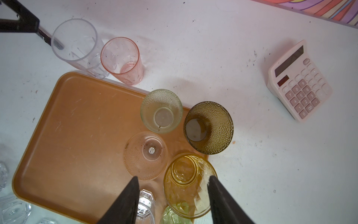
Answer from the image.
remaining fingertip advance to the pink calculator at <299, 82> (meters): 0.22
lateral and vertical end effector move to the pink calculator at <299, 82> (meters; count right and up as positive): [0.30, 0.01]
